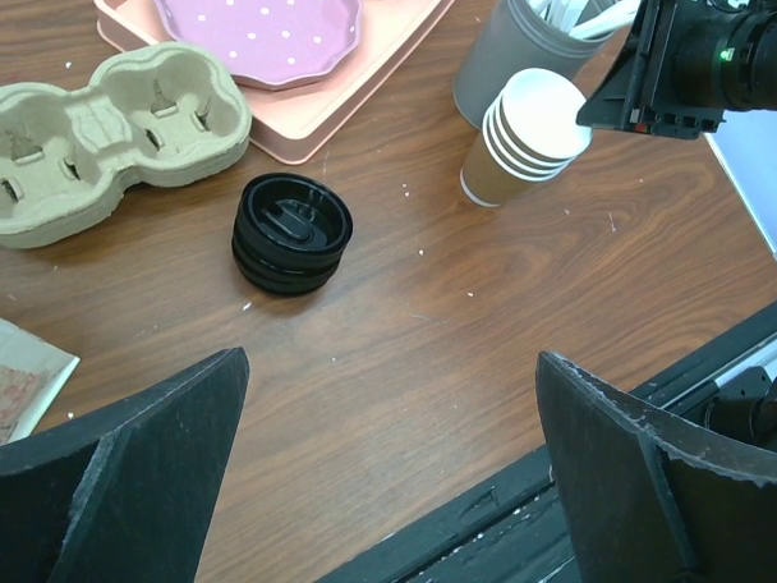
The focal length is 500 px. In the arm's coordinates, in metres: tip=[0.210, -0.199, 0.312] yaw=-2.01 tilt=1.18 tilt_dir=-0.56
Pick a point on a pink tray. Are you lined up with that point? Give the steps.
Pink tray: pixel (297, 119)
Where the gripper would land if lowered straight down: (302, 418)
Error right in the picture ≈ -0.028 m
Error up in the picture ≈ 0.274 m
Picture right, in the arm's axes = (cos(yaw), sin(yaw)) = (cos(-2.01), sin(-2.01)) = (-0.425, -0.905)
Picture up, in the arm's axes = (-sin(yaw), cos(yaw)) = (0.905, -0.425)
Move = error right × picture right + error up × picture up = -0.028 × (-0.425, -0.905) + 0.274 × (0.905, -0.425) = (0.260, -0.091) m
New position = tip + move = (0.210, -0.199) + (0.260, -0.091) = (0.470, -0.290) m
Distance to move = √(0.260² + (-0.091)²) = 0.275 m
Lined up (within 0.02 m)? 0.275 ≥ 0.02, so no
